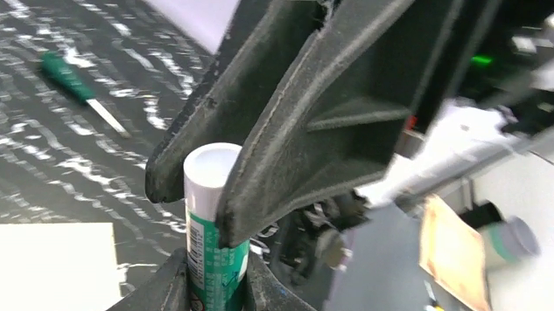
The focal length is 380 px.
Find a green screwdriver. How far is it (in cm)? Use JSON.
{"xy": [58, 70], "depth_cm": 52.2}
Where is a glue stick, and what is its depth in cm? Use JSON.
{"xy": [217, 265], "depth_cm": 11.2}
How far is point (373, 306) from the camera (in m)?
0.690
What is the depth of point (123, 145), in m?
0.552
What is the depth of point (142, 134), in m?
0.580
